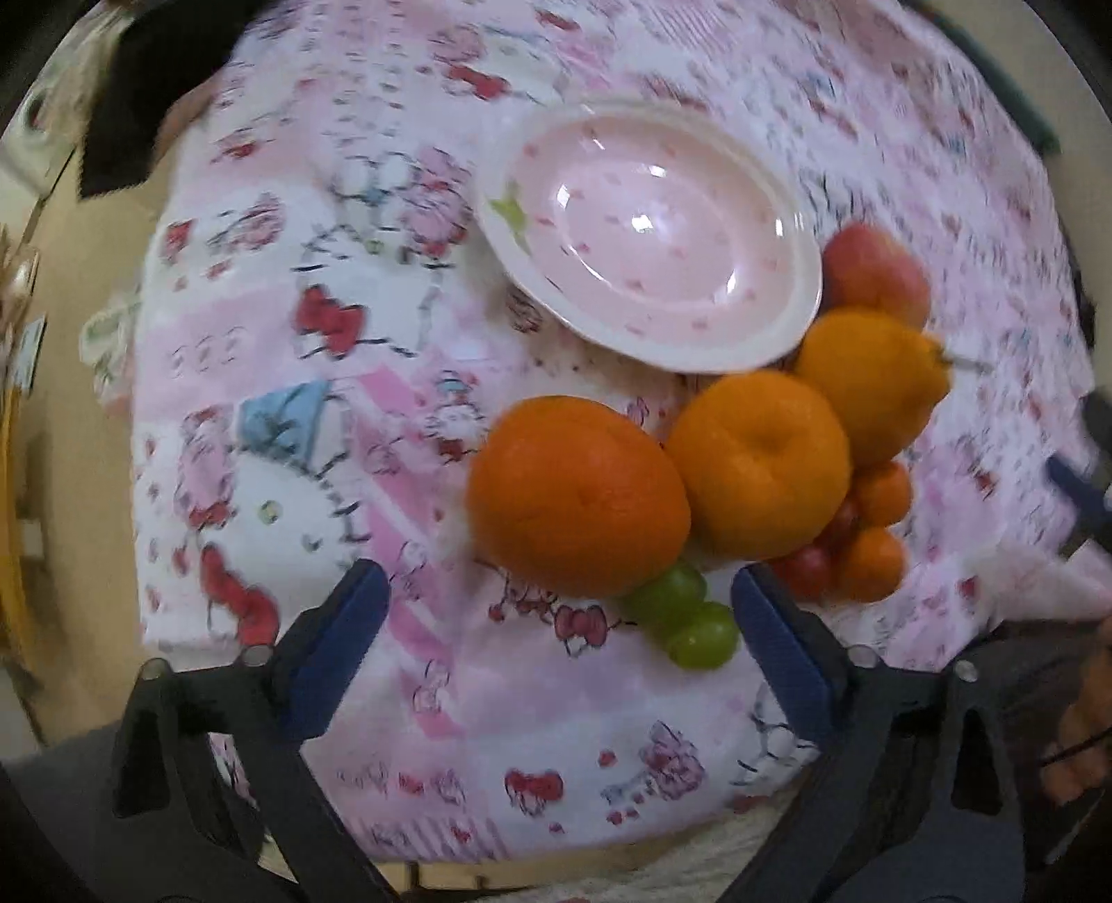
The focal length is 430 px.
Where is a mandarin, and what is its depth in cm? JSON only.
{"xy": [577, 503], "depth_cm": 12.5}
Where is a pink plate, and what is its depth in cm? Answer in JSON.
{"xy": [631, 217], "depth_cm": 22.0}
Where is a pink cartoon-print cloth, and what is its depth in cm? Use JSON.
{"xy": [333, 340], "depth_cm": 17.9}
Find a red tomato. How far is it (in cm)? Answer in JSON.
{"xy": [805, 572], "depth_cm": 17.7}
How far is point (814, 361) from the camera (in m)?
0.177
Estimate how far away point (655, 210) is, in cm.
22.3
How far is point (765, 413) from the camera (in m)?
0.149
